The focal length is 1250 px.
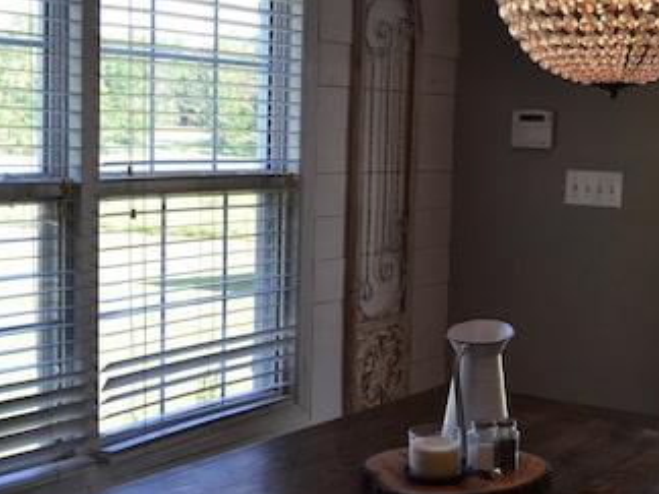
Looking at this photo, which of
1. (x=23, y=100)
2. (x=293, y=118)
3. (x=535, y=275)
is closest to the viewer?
(x=23, y=100)

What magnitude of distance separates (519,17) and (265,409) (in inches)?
70.3

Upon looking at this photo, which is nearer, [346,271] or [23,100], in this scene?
[23,100]

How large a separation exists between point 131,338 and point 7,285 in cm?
48

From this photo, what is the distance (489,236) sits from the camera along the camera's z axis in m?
4.76

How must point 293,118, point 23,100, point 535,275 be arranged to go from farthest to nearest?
1. point 535,275
2. point 293,118
3. point 23,100

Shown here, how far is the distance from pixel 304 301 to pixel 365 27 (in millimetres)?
952

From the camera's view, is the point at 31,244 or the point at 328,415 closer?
the point at 31,244

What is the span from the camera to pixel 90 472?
3313 mm

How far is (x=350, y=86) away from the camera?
4.16m

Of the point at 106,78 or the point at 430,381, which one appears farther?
the point at 430,381

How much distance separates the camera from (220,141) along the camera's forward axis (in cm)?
370

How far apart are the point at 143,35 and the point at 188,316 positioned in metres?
0.81

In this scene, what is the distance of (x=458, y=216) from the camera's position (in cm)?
484

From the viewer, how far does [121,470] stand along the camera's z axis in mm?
3411

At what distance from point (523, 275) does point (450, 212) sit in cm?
39

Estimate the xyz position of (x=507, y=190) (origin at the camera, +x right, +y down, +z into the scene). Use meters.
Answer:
(0.67, -0.22, 4.71)

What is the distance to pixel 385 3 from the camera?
4.33 metres

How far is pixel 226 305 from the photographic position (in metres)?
3.77

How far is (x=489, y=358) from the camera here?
2592 millimetres

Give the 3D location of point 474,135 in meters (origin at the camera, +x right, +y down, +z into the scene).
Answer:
(0.56, -0.43, 4.77)

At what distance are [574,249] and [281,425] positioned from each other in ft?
4.36

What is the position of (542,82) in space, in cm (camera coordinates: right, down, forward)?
(79, -61, 460)
